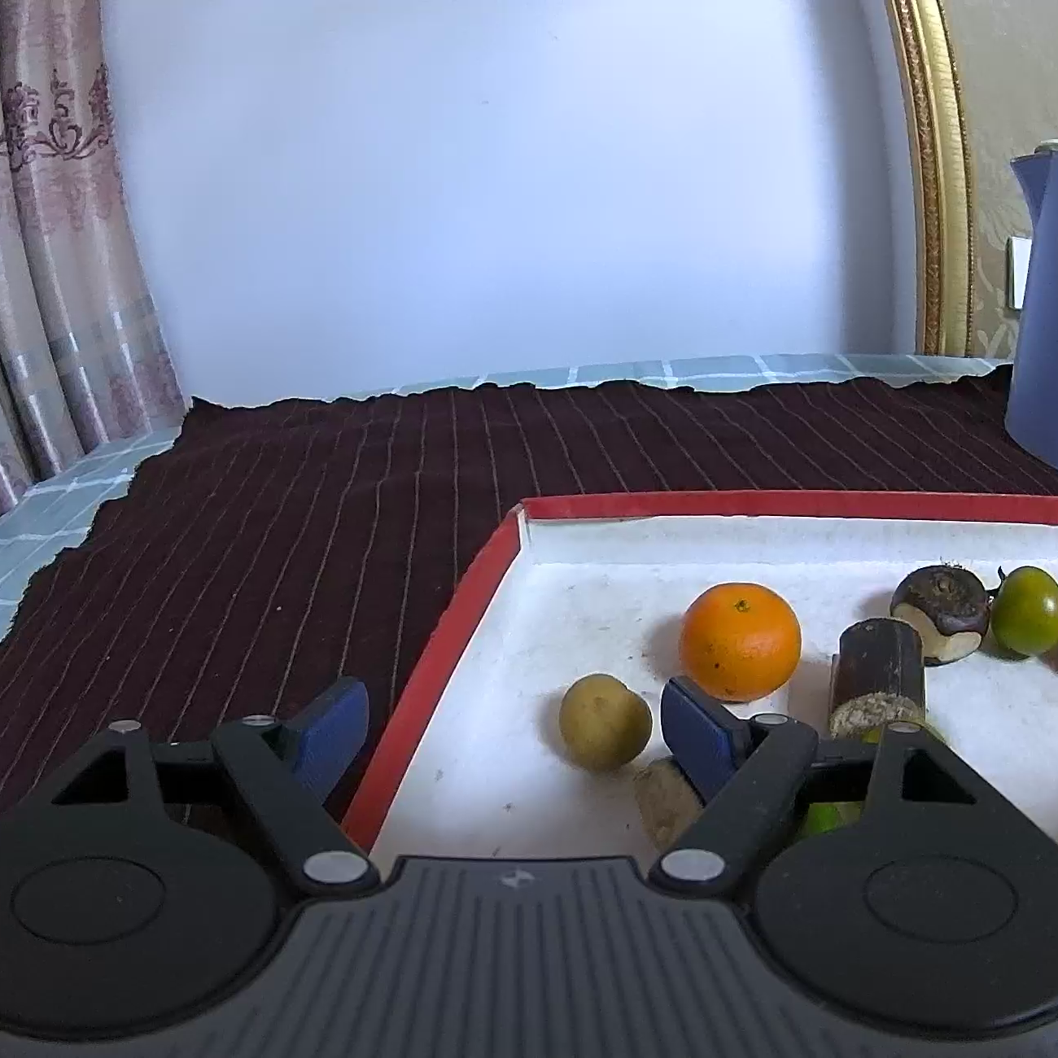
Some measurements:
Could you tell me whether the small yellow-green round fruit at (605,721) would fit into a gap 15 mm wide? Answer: no
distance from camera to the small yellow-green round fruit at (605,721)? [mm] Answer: 175
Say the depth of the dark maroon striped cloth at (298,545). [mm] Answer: 344
